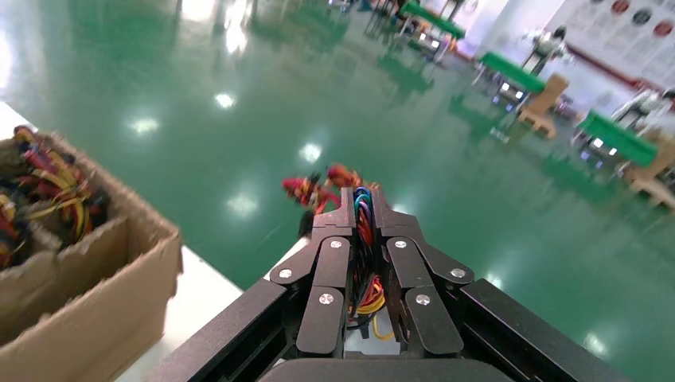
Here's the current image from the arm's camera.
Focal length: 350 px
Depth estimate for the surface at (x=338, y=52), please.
Roughly 3957 mm from the viewpoint.
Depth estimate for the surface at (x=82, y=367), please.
Roughly 424 mm from the viewpoint.
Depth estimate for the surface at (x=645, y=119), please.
Roughly 5636 mm from the viewpoint.
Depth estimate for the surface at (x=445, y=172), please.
Roughly 2940 mm from the viewpoint.
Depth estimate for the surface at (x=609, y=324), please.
Roughly 2327 mm from the viewpoint.
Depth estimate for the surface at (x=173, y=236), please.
Roughly 436 mm from the viewpoint.
